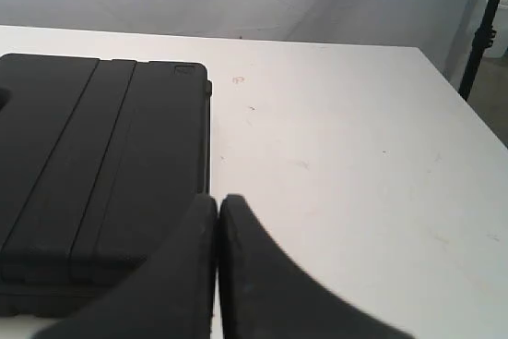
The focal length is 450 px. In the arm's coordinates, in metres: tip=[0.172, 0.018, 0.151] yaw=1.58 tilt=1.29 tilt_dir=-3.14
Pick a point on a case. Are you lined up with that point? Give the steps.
Case: at (65, 170)
Spot straight below the gripper: below the image
Offset right in the image ≈ -0.099 m
Offset up in the image ≈ 0.163 m
Image right, in the arm's axes = (cos(yaw), sin(yaw)) = (cos(1.58), sin(1.58)) = (-0.009, 1.000)
Image up, in the arm's axes = (-sin(yaw), cos(yaw)) = (-1.000, -0.009)
Move = offset right * image right + offset up * image up = -0.099 * (-0.009, 1.000) + 0.163 * (-1.000, -0.009) = (-0.162, -0.100) m
Goal = tip + move = (0.172, 0.018) + (-0.162, -0.100) = (0.010, -0.082) m
Length of the move = sqrt((-0.162)^2 + (-0.100)^2) = 0.190 m
Lined up (within 0.02 m)? 0.190 >= 0.02, so no
